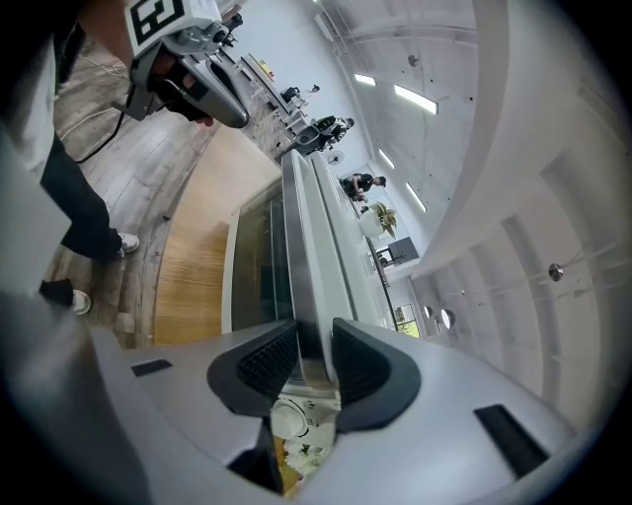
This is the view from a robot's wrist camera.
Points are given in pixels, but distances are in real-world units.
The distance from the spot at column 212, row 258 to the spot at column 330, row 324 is 0.3 meters.
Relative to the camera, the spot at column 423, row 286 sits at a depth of 4.7 meters.
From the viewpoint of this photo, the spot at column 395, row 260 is 4.4 meters away.
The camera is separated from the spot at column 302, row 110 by 3.9 meters.
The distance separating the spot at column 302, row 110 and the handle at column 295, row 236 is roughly 6.0 meters.
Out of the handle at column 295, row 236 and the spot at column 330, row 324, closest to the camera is the spot at column 330, row 324.
